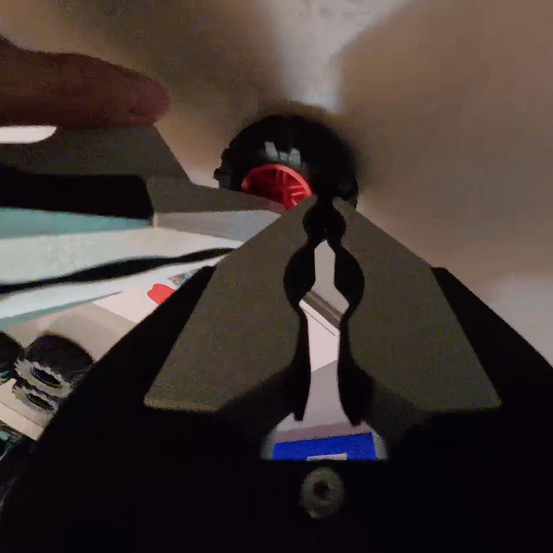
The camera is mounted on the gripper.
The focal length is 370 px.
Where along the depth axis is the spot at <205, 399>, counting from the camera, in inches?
2.8 in
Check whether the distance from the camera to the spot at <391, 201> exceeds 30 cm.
no
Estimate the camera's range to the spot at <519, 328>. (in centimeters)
17.9 cm
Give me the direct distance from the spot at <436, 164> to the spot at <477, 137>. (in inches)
0.7 in
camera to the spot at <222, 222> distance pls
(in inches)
4.9 in
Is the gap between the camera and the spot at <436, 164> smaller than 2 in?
no
